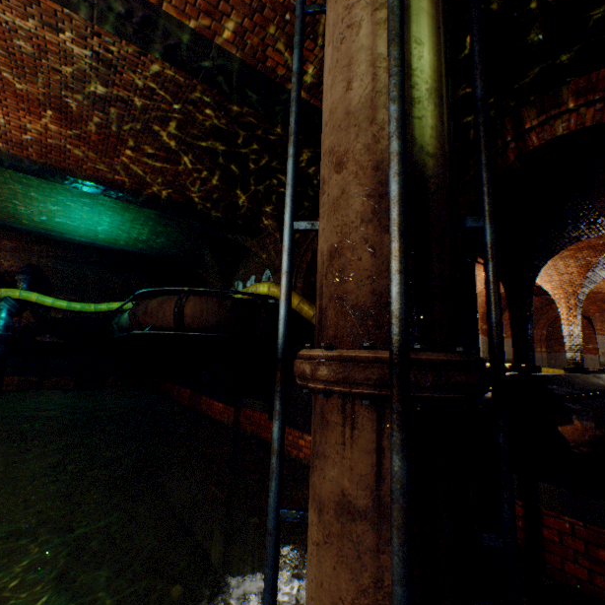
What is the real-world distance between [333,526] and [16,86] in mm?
7830

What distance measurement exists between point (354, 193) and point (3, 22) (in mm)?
5645

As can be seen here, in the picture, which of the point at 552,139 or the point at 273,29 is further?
the point at 552,139

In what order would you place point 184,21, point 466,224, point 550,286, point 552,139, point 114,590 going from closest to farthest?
1. point 466,224
2. point 184,21
3. point 552,139
4. point 114,590
5. point 550,286

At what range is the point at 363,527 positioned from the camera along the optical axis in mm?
1710

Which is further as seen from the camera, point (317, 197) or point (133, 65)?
point (317, 197)

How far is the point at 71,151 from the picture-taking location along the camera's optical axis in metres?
6.71

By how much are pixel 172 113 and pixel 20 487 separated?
548 inches

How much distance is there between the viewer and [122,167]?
7223 mm

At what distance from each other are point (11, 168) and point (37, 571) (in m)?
10.0

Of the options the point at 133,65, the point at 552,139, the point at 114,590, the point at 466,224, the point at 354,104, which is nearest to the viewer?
the point at 354,104

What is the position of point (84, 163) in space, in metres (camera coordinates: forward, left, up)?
(7.03, 4.86, 3.10)

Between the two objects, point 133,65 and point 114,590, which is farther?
point 114,590

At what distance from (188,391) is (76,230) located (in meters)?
6.91

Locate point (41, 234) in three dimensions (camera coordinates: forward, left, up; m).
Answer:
(10.94, 9.02, 2.37)

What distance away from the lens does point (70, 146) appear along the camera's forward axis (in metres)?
6.59

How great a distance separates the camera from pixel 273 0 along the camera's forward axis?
3.71 meters

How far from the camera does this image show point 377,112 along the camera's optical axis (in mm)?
2108

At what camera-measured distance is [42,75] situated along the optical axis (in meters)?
5.07

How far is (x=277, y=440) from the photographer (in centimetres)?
228

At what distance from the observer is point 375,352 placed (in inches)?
68.4

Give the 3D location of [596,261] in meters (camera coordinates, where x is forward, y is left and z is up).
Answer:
(11.25, -10.54, 1.46)

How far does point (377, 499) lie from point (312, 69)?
17.1 ft
